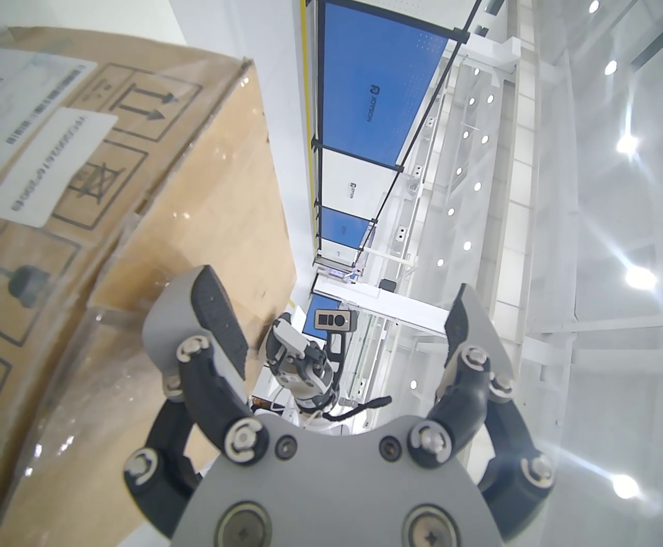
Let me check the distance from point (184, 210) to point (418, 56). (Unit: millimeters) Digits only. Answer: 2448
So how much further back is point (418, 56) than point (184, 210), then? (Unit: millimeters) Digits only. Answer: 1702
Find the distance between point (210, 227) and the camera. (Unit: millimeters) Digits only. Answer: 116
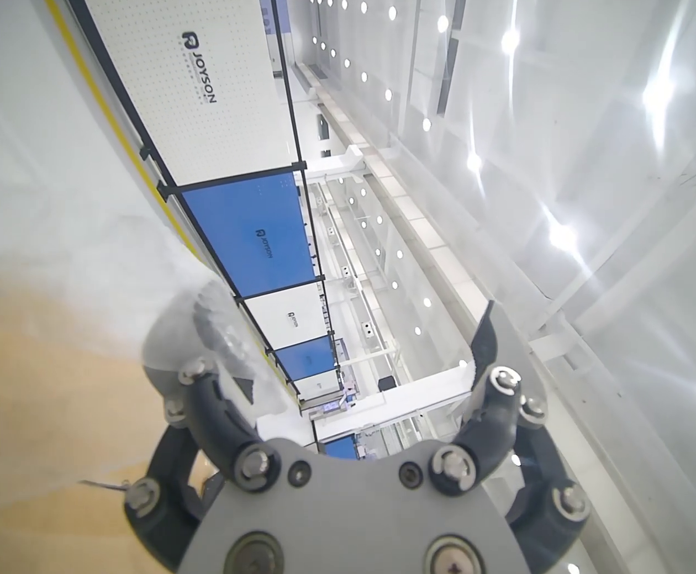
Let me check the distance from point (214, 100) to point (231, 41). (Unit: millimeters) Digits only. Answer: 368
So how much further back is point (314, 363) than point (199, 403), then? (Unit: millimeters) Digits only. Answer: 4765
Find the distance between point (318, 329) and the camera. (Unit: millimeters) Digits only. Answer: 4159
